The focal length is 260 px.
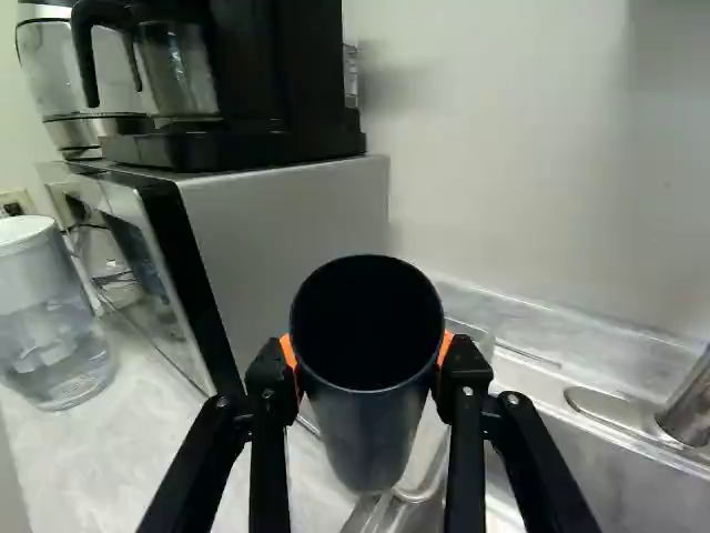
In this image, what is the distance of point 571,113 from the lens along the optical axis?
354mm

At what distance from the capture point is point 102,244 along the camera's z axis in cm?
63.9

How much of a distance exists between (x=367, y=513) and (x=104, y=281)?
0.766 m

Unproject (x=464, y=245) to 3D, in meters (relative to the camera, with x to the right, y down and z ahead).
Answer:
(0.193, -0.065, 0.511)

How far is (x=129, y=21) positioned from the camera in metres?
0.287

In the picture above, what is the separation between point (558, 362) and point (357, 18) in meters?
0.700

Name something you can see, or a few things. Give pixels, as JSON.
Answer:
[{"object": "dark cup", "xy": [368, 426]}]

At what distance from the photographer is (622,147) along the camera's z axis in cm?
33.9

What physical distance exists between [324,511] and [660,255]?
0.544 metres

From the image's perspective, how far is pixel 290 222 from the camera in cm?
31.6

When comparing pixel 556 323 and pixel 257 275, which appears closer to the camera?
pixel 257 275

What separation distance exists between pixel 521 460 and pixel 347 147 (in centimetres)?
42.4

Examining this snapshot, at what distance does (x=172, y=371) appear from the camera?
44.8 cm

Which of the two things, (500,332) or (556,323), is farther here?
(500,332)

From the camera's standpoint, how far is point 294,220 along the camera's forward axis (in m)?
0.320

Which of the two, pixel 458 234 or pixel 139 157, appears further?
pixel 458 234

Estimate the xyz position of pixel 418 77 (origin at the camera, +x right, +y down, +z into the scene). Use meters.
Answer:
(0.091, -0.342, 0.440)

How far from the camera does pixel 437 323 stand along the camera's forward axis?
0.455 ft
